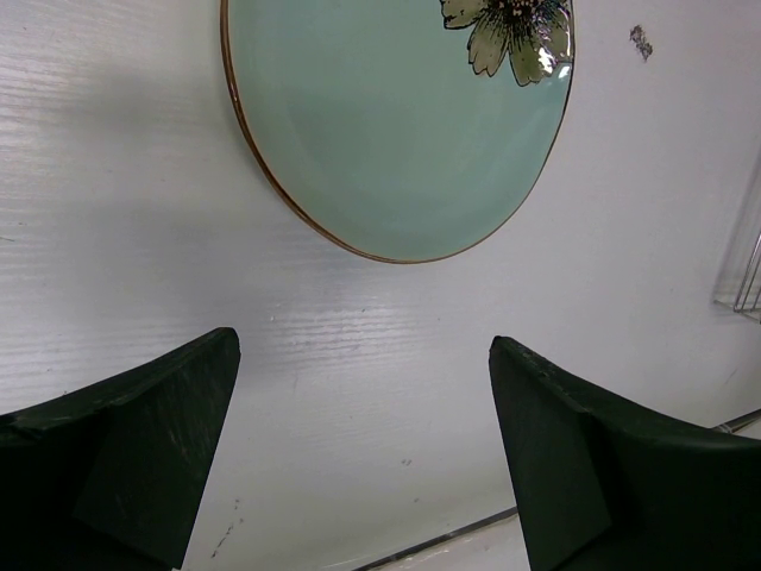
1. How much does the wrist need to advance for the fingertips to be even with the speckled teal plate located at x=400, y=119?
14.4 centimetres or so.
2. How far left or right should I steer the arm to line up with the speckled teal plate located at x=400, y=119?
1.5 centimetres to the right to line up with the speckled teal plate located at x=400, y=119.
